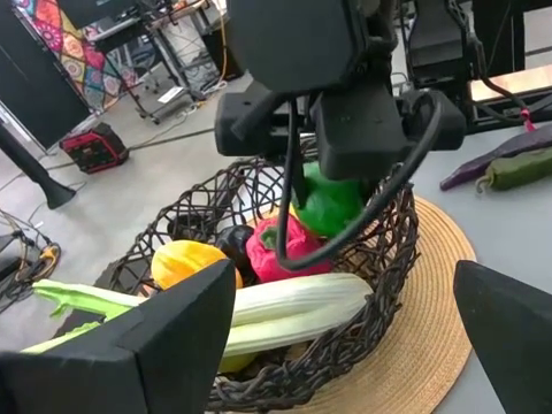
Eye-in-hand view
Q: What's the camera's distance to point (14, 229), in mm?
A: 2986 mm.
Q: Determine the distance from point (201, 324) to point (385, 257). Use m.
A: 0.318 m.
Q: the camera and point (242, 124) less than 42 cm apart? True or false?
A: True.
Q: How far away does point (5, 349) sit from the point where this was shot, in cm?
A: 211.5 cm.
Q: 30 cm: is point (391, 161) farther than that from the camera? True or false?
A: False.
